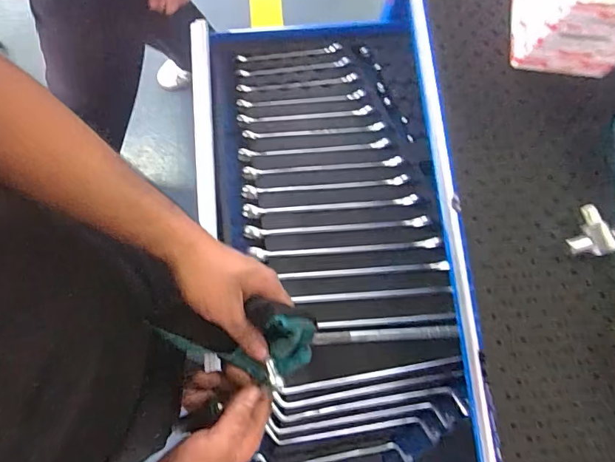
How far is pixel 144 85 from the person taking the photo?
56.27 inches

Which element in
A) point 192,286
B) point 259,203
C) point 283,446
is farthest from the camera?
point 259,203

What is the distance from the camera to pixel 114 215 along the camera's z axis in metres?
0.357

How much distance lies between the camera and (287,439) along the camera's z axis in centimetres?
53.1

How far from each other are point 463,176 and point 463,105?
7.4 centimetres

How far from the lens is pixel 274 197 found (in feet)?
1.931

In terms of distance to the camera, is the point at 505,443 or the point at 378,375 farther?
the point at 378,375

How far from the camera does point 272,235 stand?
1.894 feet

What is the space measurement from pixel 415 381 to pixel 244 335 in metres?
0.265

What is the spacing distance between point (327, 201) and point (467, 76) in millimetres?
217

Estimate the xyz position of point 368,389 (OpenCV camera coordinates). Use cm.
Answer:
(7.0, 18.8, 55.3)

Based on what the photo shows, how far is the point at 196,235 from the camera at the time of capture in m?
0.381

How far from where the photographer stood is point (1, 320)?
0.514 metres

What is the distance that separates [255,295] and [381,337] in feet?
0.751

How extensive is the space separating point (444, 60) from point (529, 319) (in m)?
0.262

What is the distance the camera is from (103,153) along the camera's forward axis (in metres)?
0.359

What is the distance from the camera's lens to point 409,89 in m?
0.648

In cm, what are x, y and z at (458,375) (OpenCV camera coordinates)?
(17.8, 17.3, 56.8)

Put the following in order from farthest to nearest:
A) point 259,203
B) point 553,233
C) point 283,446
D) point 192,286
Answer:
point 259,203
point 283,446
point 553,233
point 192,286

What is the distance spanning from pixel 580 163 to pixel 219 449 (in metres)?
0.422

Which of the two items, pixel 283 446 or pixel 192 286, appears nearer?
pixel 192 286

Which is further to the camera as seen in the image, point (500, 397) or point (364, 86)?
point (364, 86)

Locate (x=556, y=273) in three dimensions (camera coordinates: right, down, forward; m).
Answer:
(0.225, 0.038, 0.441)
